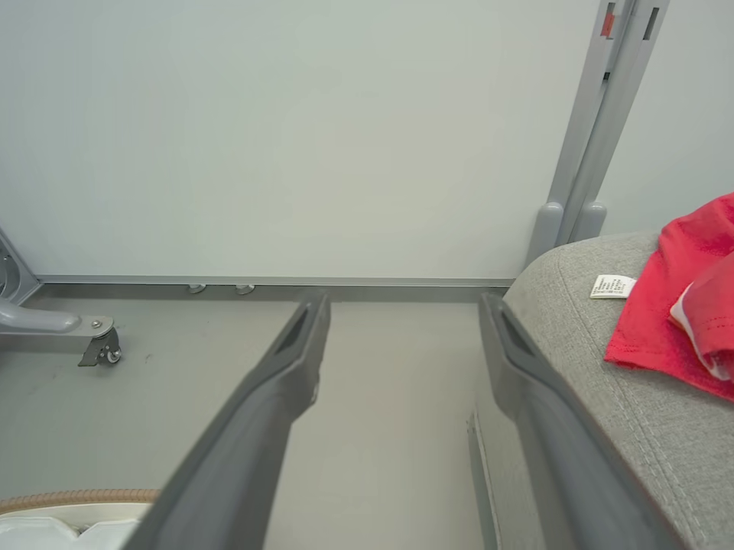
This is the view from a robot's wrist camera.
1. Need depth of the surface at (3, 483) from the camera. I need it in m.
0.511 m.
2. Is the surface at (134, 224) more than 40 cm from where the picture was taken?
Yes.
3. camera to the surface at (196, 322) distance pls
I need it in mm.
730 mm.
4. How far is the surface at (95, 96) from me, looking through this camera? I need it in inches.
20.2 in.
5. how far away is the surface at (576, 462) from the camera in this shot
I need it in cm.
5.9 cm.
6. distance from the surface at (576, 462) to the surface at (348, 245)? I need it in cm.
59.6 cm.
